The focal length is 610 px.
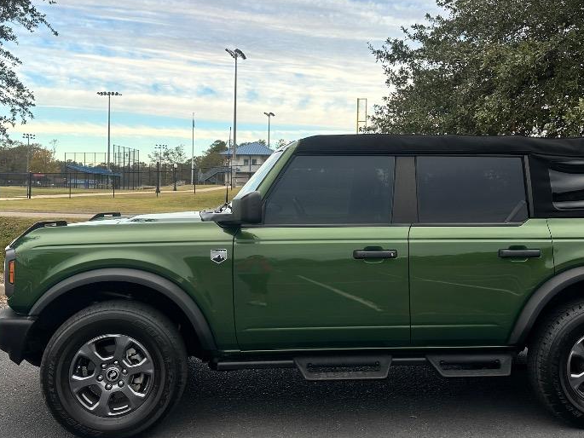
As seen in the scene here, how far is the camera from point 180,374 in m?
3.70

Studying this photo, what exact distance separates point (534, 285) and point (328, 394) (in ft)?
5.55

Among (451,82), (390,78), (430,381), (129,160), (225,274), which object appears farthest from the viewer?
(129,160)

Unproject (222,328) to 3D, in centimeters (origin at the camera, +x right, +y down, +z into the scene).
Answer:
(-42, 66, 378)

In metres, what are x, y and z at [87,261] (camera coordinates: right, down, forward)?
(-1.23, 0.25, 3.75)

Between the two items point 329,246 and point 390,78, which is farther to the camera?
point 390,78

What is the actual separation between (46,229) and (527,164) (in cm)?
314

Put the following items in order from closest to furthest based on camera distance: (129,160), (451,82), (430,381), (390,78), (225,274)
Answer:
(225,274) → (430,381) → (451,82) → (390,78) → (129,160)

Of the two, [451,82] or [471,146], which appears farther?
[451,82]

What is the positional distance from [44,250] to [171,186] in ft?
185

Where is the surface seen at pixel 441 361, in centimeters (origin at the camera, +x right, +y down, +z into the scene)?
(94, 89, 383)

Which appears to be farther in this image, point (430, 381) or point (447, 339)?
point (430, 381)

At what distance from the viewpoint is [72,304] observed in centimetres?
397

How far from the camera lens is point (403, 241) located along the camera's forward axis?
149 inches

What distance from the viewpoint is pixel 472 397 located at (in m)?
4.42

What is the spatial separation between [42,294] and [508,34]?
871 centimetres

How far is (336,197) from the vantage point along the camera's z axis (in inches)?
155

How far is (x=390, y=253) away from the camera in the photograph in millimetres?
3739

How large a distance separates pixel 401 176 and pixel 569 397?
1704 mm

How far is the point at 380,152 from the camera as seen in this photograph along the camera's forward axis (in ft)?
12.9

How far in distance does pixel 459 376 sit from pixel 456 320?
33 centimetres

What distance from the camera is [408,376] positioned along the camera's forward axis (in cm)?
494

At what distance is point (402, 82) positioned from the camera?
13.0 metres
